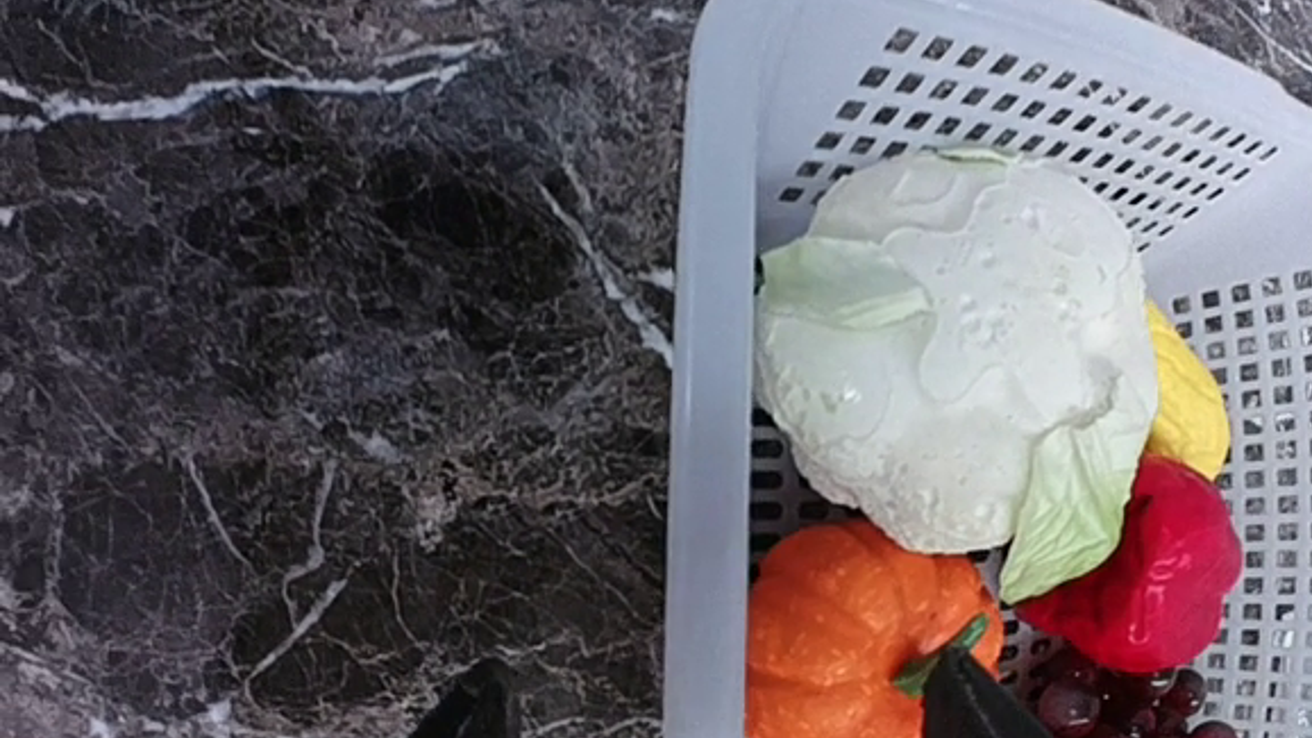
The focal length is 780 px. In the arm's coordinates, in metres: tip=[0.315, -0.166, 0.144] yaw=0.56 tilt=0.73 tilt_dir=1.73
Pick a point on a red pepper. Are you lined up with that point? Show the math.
Red pepper: at (1142, 616)
Where the gripper would land if it went straight down: (673, 653)
Offset right in the picture ~ 0.151 m
Offset up in the picture ~ -0.021 m (measured parallel to the ground, though from here the point appears above the landing spot)
Picture right, in the arm's axes = (cos(yaw), sin(yaw)) = (cos(0.56), sin(0.56)) = (0.847, 0.531)
Picture up, in the arm's axes = (-sin(yaw), cos(yaw)) = (-0.531, 0.847)
Move = offset right * picture right + offset up * picture up = 0.151 * (0.847, 0.531) + (-0.021) * (-0.531, 0.847) = (0.139, 0.062) m
Goal = tip + move = (0.315, -0.166) + (0.139, 0.062) = (0.454, -0.104) m
Distance to move = sqrt(0.139**2 + 0.062**2) = 0.152 m
Lined up (within 0.02 m)? 0.152 >= 0.02, so no
